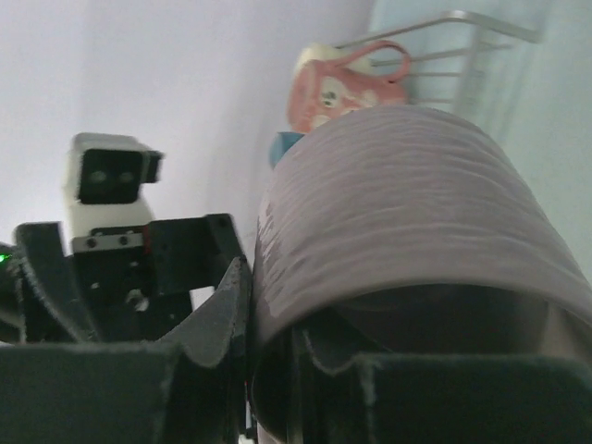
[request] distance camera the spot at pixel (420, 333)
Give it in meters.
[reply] 0.157 meters
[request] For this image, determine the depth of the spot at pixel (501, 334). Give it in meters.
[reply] 0.143 meters
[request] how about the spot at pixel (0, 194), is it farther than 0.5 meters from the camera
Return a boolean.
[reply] true
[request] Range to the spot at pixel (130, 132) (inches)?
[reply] 26.3 inches
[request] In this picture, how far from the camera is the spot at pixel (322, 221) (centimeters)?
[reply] 10.4 centimeters
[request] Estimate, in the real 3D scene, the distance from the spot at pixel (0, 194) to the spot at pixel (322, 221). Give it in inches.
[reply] 28.5 inches
